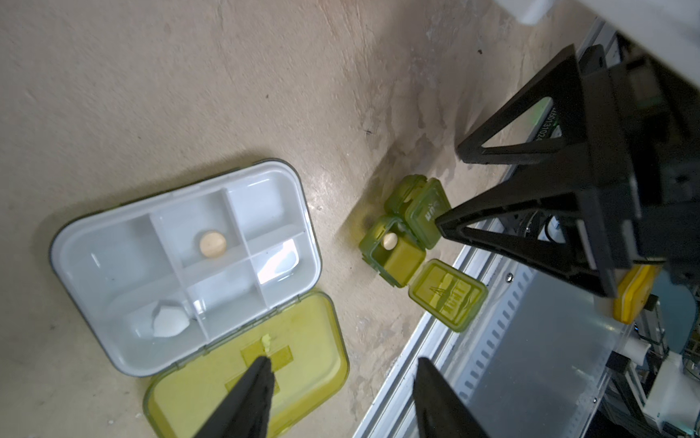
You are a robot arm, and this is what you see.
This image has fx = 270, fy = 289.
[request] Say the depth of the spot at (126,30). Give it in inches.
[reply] The camera is 3.8in from the spot at (126,30).
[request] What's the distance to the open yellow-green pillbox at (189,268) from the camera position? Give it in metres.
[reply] Depth: 0.120m.
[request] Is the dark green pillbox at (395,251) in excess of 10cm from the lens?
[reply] Yes
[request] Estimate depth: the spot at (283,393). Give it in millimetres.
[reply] Roughly 159mm.
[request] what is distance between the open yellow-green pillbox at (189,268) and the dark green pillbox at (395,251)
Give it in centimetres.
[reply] It's about 11.2cm.
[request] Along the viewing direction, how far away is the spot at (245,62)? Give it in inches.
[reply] It's about 4.7in away.
